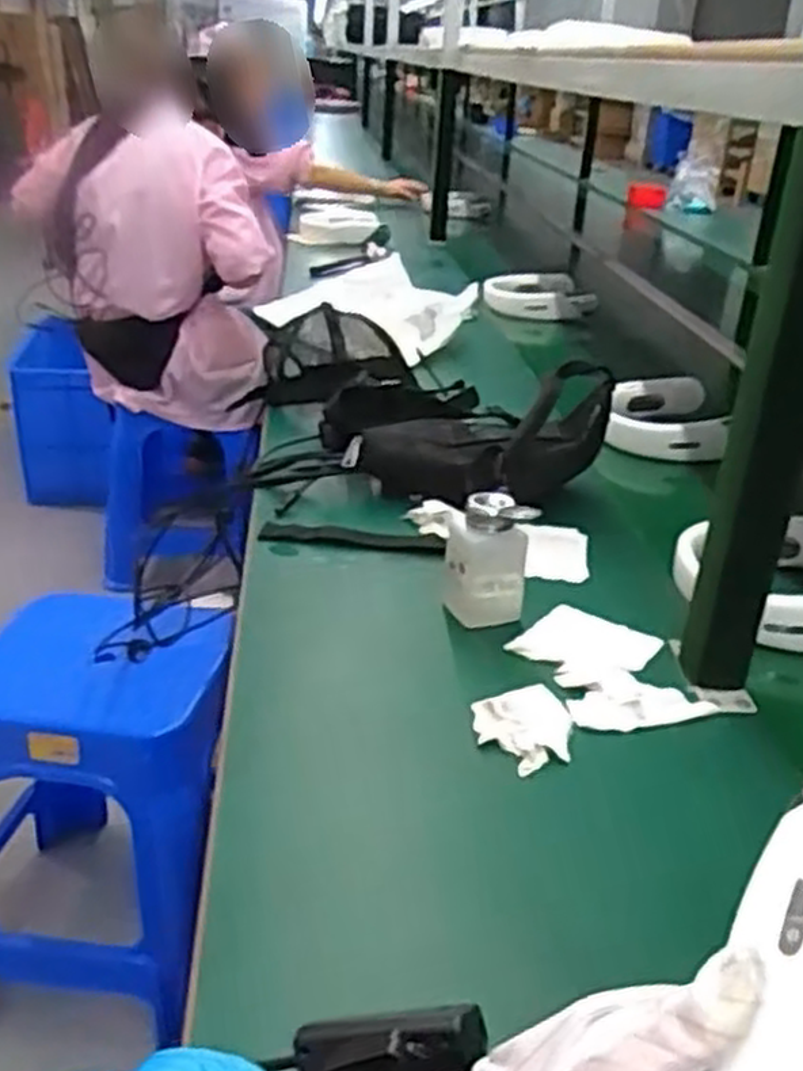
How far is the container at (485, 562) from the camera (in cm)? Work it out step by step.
Edges: (476, 510), (476, 631)
Real size ≈ 9.9 cm
Apparent size = 631 - 510 = 121 px
Focal length ≈ 980 px
Distance from the camera = focal length × real size / apparent size = 980 × 9.9 / 121 = 80.2 cm
